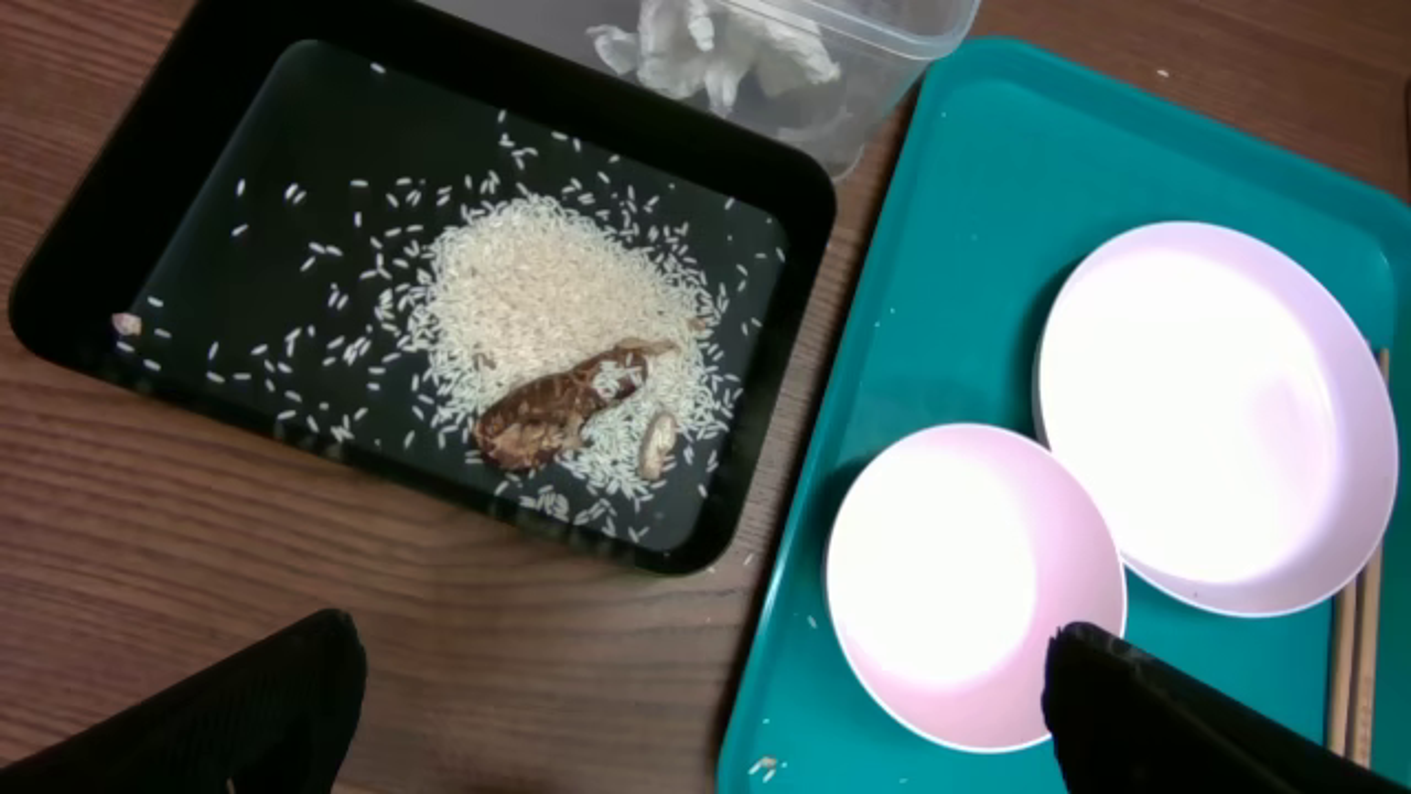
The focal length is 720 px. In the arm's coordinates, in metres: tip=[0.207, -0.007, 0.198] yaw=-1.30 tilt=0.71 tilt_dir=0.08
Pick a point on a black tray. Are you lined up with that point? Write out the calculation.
Black tray: at (320, 95)
Going straight down, the gripper lands at: (621, 597)
Error right in the picture ≈ -0.143 m
Error up in the picture ≈ 0.214 m
Picture right, in the arm's axes = (cos(yaw), sin(yaw)) = (cos(-1.30), sin(-1.30)) = (0.267, -0.964)
Picture up, in the arm's axes = (-sin(yaw), cos(yaw)) = (0.964, 0.267)
Move = error right × picture right + error up × picture up = -0.143 × (0.267, -0.964) + 0.214 × (0.964, 0.267) = (0.168, 0.195) m
New position = tip + move = (0.207, -0.007) + (0.168, 0.195) = (0.375, 0.188) m
Length of the move = √(0.168² + 0.195²) = 0.257 m
Lined up (within 0.02 m)? 0.257 ≥ 0.02, so no
